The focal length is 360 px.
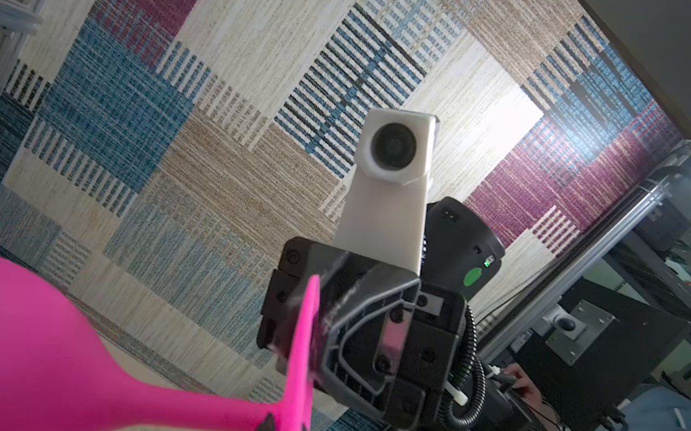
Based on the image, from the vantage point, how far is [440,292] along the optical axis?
0.657 ft

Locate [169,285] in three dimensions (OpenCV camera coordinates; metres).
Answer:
(-0.357, 0.132, 0.678)

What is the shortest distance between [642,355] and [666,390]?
26.94 inches

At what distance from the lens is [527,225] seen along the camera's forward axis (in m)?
0.761

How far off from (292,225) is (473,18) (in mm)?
436

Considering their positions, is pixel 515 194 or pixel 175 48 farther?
pixel 515 194

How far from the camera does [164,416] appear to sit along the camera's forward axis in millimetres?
90

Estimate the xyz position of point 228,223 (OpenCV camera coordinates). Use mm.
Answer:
(-226, 14, 664)

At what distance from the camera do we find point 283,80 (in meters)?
0.617

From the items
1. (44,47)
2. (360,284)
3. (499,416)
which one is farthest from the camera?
(44,47)

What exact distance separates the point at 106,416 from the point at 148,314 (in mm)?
704

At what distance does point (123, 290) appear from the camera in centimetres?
66.6

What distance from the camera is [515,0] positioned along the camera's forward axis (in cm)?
64.5

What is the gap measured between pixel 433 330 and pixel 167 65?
23.56 inches

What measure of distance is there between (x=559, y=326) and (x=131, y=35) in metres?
0.934

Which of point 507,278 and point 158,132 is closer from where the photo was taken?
point 158,132

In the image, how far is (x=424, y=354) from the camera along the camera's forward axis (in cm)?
19.1

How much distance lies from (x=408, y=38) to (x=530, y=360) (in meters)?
0.682

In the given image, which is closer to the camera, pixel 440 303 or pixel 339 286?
pixel 339 286

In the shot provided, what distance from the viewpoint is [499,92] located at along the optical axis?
2.229 ft

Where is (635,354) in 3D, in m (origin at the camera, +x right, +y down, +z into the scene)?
(0.454, 0.211, 0.665)

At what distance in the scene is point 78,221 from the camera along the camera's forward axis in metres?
0.621

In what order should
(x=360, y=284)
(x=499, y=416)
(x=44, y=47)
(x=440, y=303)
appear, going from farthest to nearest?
(x=44, y=47), (x=499, y=416), (x=440, y=303), (x=360, y=284)
